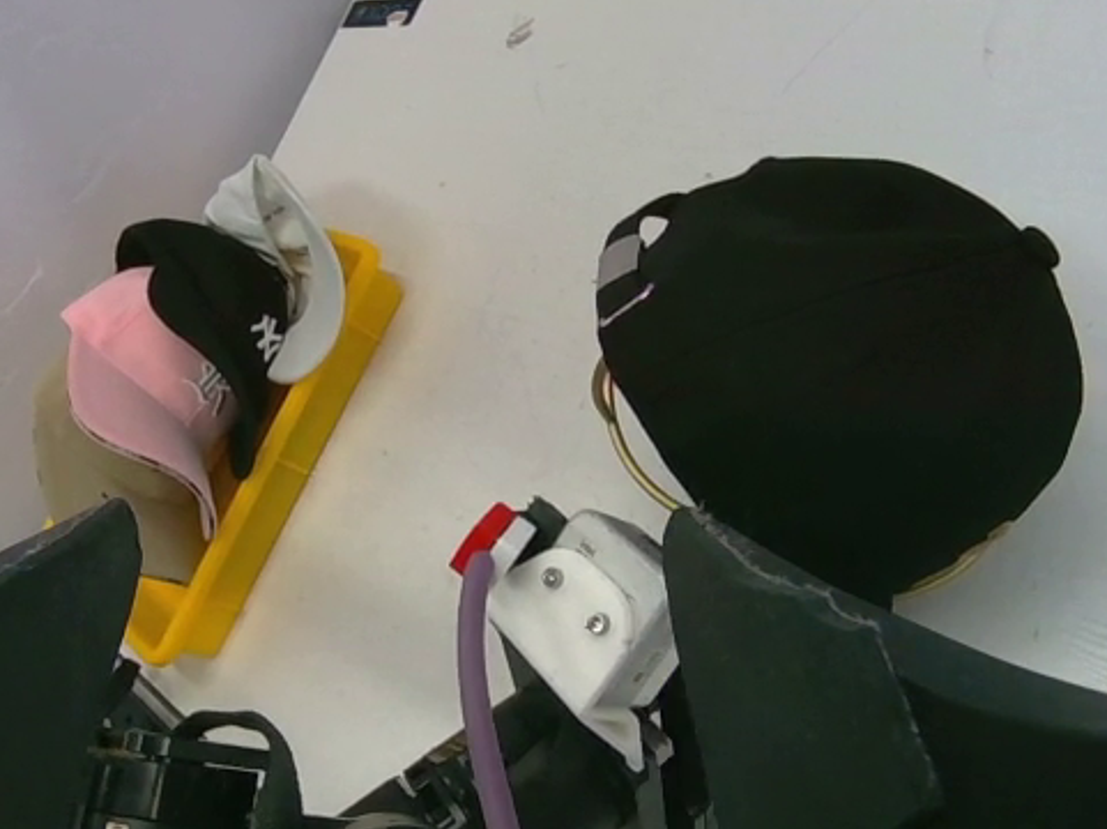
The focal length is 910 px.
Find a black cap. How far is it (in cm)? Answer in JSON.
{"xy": [852, 353], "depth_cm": 28.9}
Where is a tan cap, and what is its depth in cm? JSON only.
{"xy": [93, 480], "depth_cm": 70.3}
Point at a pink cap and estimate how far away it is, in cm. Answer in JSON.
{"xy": [139, 376], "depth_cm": 68.4}
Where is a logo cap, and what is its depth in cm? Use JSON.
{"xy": [215, 284], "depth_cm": 72.1}
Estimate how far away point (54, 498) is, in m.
0.731
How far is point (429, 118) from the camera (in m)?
0.824
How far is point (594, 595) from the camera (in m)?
0.244
